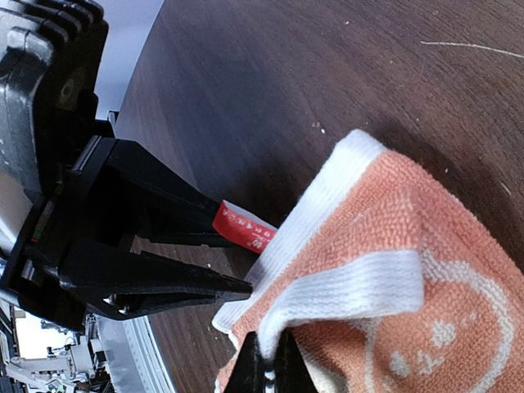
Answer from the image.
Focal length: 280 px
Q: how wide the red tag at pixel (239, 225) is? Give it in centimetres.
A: roughly 1.5 centimetres
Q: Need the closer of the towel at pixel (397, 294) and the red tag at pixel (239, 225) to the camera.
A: the towel
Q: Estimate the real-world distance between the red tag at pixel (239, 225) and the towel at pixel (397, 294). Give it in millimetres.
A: roughly 74 millimetres
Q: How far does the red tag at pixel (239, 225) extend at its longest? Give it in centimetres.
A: roughly 2.5 centimetres
